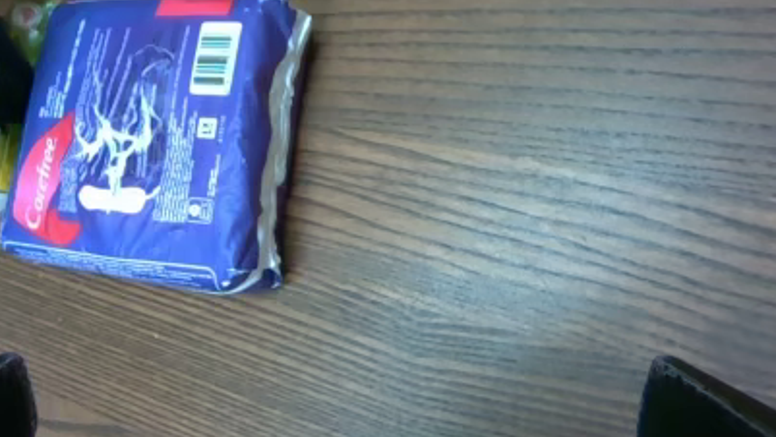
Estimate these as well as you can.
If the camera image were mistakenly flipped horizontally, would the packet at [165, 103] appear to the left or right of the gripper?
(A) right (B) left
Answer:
A
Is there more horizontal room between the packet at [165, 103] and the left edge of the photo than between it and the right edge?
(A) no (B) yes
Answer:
A
